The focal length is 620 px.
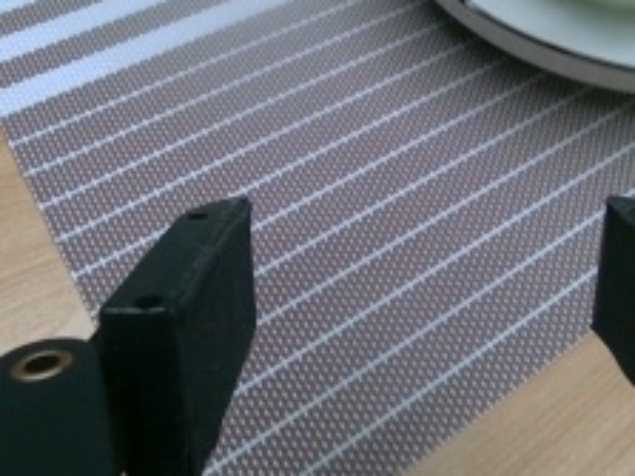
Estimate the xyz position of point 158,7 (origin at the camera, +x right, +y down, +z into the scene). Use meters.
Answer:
(-0.056, -0.082, 0.221)

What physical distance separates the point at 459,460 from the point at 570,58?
0.368ft

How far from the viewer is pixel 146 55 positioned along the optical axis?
0.21m

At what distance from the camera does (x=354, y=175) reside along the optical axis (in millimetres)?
187

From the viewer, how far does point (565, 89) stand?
0.20 metres

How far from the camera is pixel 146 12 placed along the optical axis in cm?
21.9

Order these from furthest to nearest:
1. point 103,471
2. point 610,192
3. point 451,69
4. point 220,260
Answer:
1. point 451,69
2. point 610,192
3. point 220,260
4. point 103,471

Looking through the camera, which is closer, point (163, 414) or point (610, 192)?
point (163, 414)

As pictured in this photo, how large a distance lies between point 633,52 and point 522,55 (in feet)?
0.15

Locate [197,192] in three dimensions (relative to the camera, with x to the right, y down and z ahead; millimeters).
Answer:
(-35, -14, 184)

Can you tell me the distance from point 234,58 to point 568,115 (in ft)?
0.37

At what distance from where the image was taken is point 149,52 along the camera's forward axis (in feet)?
0.69

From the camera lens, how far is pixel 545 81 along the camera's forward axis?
0.20 metres

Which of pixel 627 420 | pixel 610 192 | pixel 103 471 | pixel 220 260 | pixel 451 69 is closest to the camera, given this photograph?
pixel 103 471

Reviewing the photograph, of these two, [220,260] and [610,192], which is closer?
[220,260]

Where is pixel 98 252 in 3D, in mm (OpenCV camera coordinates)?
(-60, 4, 175)

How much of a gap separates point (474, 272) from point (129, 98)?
4.76 inches

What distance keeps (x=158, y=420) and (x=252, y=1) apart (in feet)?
0.60

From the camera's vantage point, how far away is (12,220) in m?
0.18

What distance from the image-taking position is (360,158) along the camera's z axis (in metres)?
0.19

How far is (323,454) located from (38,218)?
0.339ft

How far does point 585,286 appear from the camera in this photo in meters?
0.17

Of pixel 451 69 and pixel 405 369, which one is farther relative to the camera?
pixel 451 69
